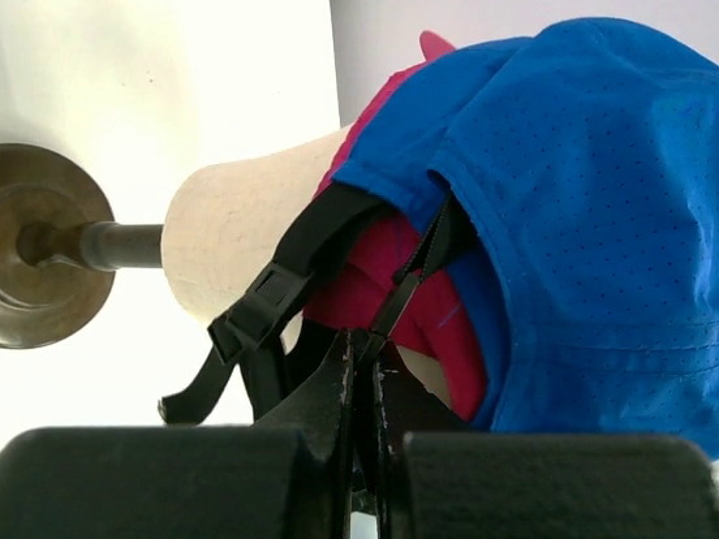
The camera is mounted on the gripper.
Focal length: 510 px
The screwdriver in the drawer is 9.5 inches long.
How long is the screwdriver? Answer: 9.5 inches
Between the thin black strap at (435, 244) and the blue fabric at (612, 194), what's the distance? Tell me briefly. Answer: About 1.8 in.
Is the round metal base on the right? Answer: No, it's on the left.
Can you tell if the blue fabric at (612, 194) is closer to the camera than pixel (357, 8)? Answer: yes
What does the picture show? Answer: A gripper is at a black strap on blue and red fabric headwear, which sits on a pale form with a metal stand.
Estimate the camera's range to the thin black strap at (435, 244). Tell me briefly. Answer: 5.1 in from the camera.
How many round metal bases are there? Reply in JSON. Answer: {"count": 1}
